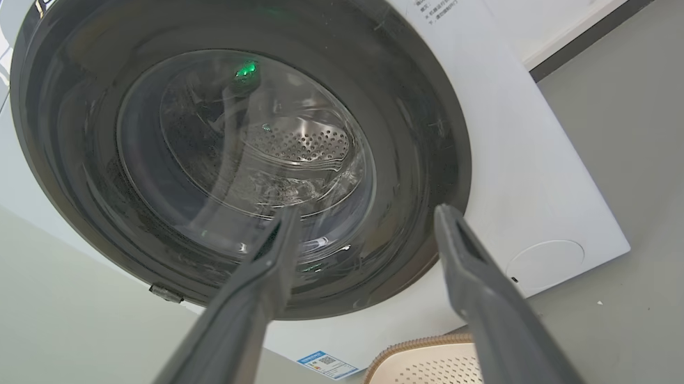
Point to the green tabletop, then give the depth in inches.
This photo doesn't show any green tabletop.
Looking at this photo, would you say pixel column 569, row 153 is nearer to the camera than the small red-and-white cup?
I don't see the small red-and-white cup anywhere in the frame.
From where this photo was taken, how far away is pixel column 191, row 235? Roughly is fine. Reply in plain English.
About 20 in.
Does this frame include the basket?
Yes
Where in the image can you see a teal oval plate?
The camera can't see the teal oval plate from here.
